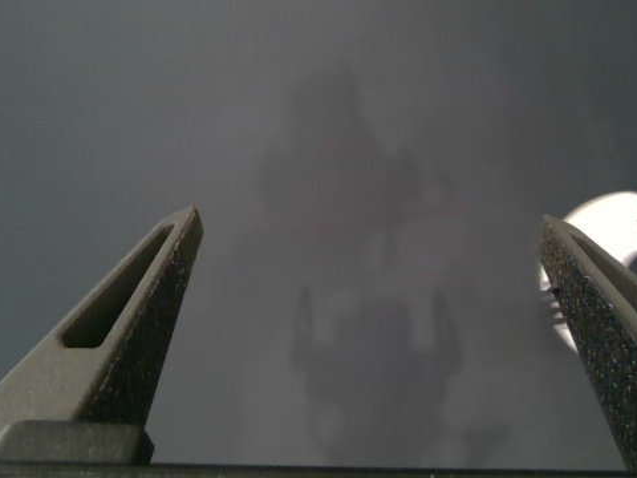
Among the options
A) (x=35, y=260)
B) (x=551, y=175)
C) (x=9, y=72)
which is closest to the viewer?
(x=551, y=175)

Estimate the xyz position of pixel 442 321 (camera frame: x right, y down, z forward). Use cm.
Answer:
(10.0, 6.7, 34.3)

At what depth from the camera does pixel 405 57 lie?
377 millimetres

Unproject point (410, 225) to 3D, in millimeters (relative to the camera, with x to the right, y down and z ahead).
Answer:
(77, -12, 356)

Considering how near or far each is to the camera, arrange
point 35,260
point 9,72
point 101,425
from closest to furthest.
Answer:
1. point 101,425
2. point 35,260
3. point 9,72

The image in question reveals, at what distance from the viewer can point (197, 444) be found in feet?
1.172

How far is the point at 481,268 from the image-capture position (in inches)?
13.55

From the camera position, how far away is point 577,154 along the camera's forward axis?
1.137 ft

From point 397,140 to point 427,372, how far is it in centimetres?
19.4

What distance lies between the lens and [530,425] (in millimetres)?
326

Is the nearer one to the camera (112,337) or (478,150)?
(112,337)

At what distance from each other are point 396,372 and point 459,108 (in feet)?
0.747

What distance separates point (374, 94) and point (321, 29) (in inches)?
3.18

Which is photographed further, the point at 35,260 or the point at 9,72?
the point at 9,72

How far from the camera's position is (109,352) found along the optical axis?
76mm

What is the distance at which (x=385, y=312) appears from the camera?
1.149 feet

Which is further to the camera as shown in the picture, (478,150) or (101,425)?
(478,150)

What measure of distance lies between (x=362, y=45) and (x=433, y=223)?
0.172 m

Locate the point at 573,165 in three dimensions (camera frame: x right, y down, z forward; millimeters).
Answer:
(211, -61, 346)

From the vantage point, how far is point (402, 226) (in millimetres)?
357

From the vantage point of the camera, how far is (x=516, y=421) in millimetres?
327

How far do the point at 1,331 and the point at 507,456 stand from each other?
43.9cm

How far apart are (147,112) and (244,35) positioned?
0.376 feet
